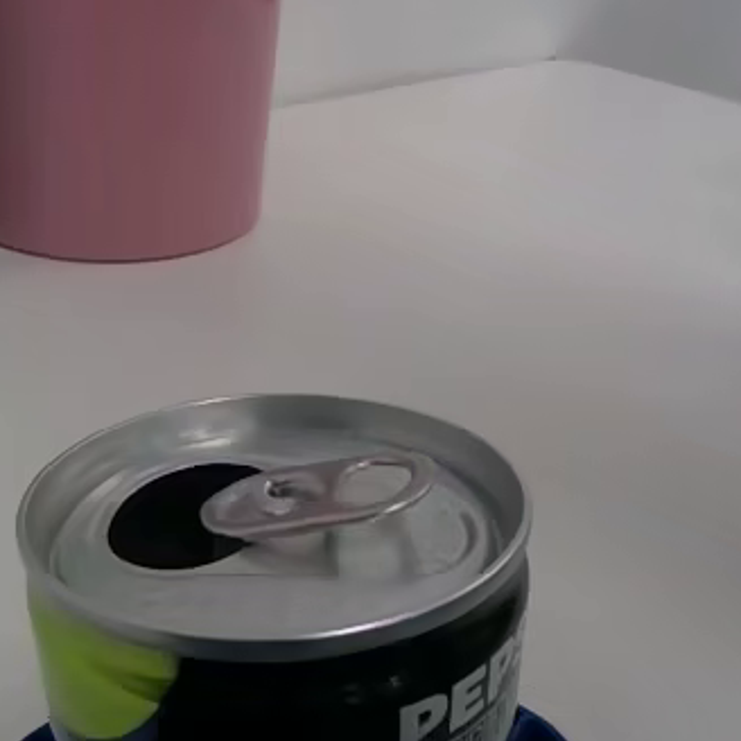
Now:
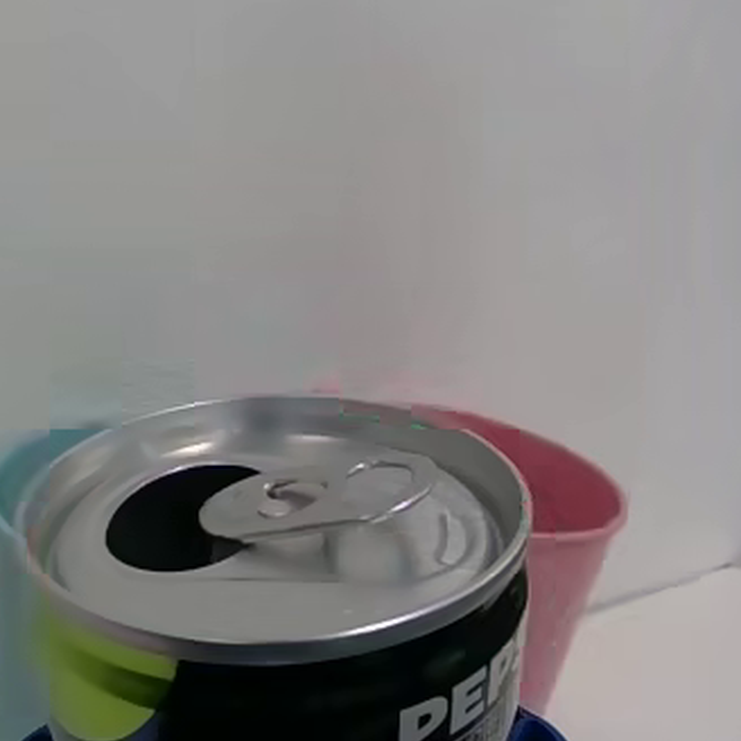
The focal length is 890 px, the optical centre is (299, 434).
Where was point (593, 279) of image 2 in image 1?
out of view
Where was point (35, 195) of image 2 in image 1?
out of view
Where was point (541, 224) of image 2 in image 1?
out of view
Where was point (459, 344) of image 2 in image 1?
out of view
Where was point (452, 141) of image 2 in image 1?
out of view
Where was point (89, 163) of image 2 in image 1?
out of view
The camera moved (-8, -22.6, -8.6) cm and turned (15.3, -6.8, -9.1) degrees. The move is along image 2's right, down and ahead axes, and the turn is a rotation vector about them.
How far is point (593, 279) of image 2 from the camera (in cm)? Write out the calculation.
Match in image 1: out of view, so can't triangulate
Estimated depth ≈ 59.7 cm
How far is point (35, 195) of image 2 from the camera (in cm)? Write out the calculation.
Match in image 1: out of view, so can't triangulate
Estimated depth ≈ 36.4 cm
